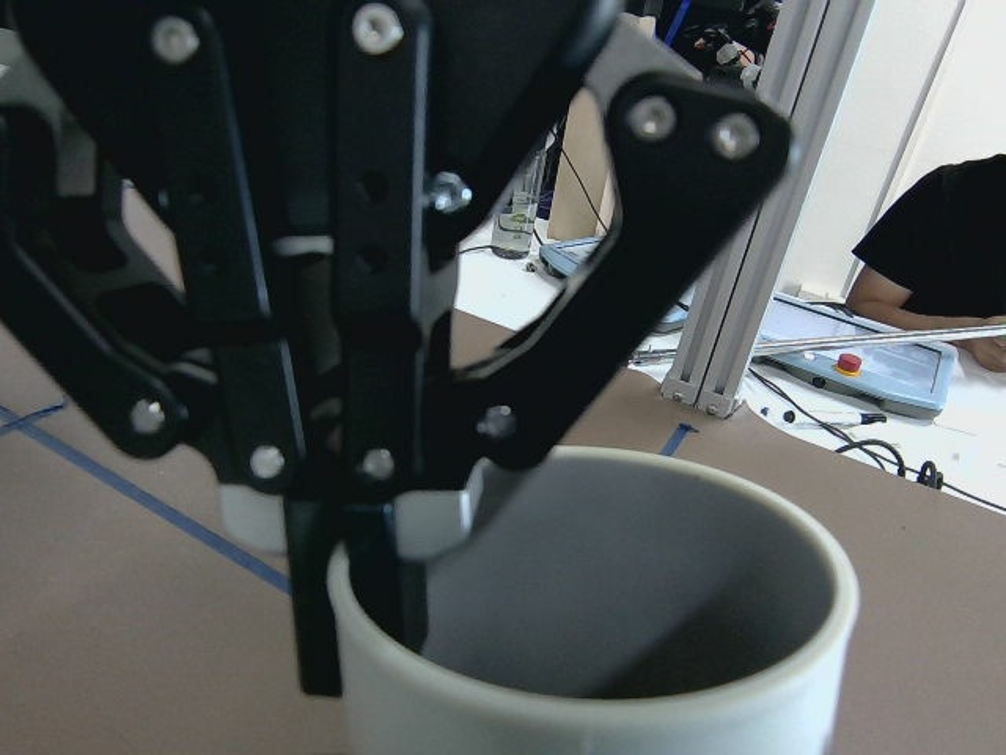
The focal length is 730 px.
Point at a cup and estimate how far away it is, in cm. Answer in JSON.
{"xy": [634, 604], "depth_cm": 16.5}
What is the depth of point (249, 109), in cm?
9.9
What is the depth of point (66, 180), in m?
0.110
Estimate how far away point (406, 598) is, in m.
0.127
